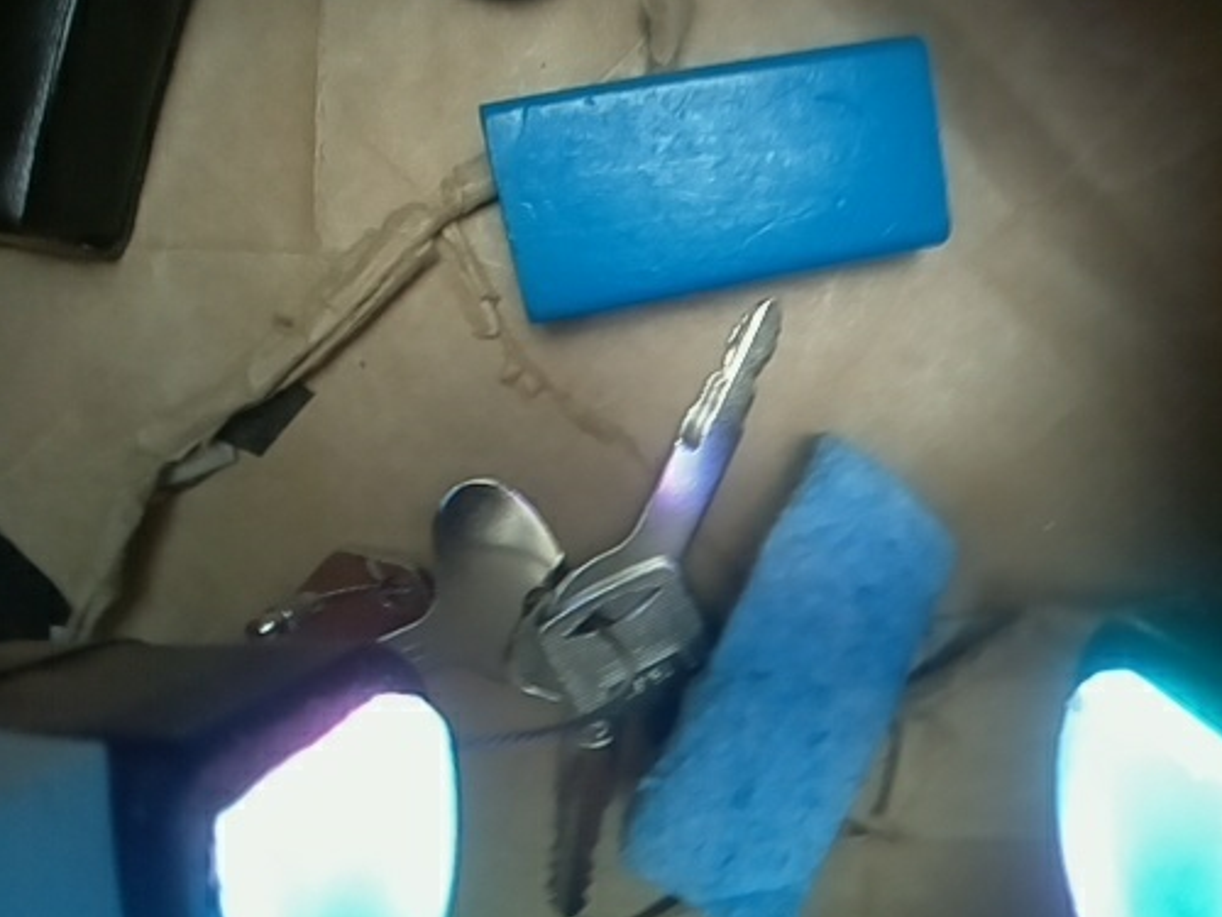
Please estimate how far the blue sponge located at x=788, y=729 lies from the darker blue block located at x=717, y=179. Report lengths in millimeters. ~75 millimeters
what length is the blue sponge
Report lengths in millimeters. ~64 millimeters
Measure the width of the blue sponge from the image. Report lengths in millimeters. ~28 millimeters
